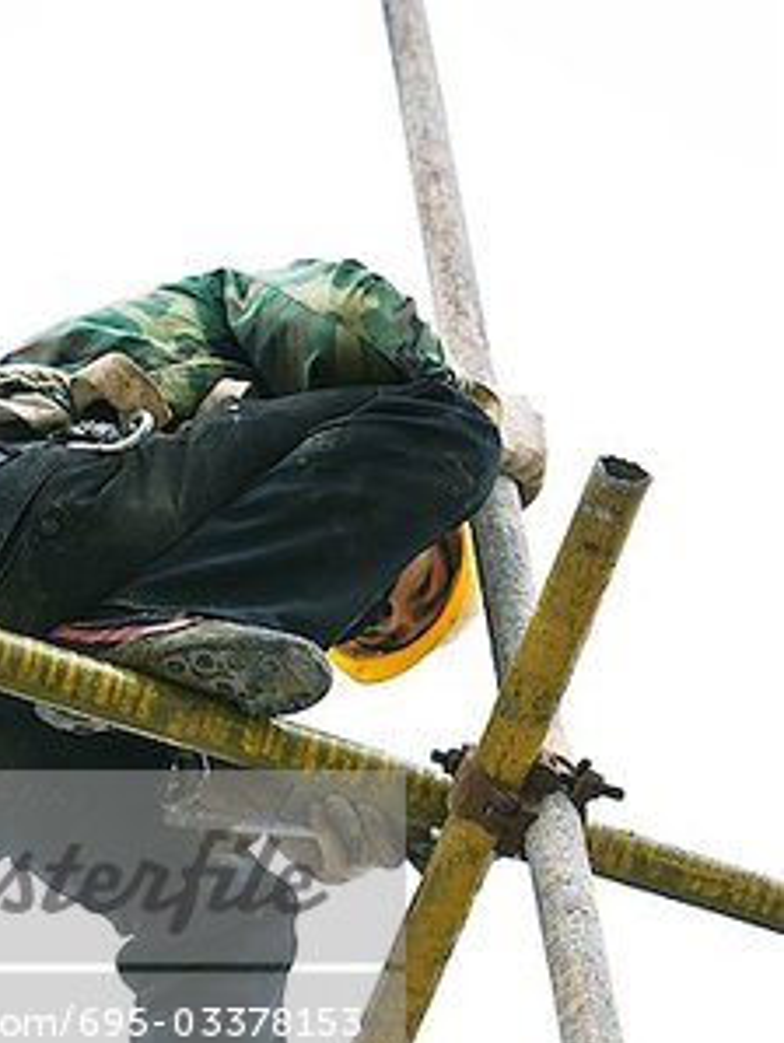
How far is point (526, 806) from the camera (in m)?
8.453
